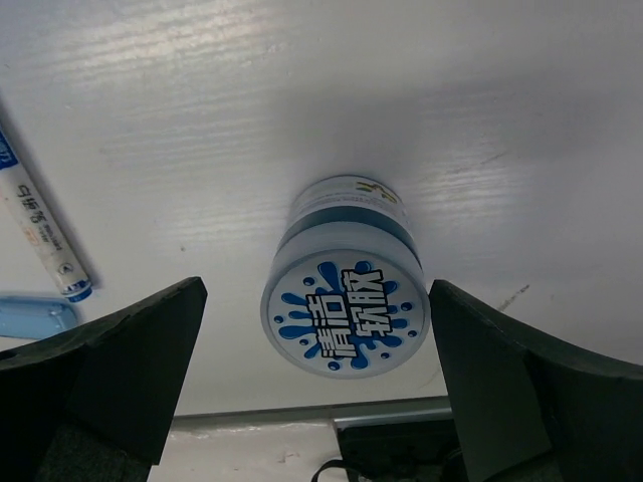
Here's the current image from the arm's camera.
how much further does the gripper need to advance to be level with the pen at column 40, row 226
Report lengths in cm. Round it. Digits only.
5
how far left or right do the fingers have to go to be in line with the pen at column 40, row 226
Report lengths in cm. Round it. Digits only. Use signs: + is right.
-15
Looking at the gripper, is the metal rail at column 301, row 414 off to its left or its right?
left
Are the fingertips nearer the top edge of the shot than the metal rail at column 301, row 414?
yes
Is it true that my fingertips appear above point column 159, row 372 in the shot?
yes
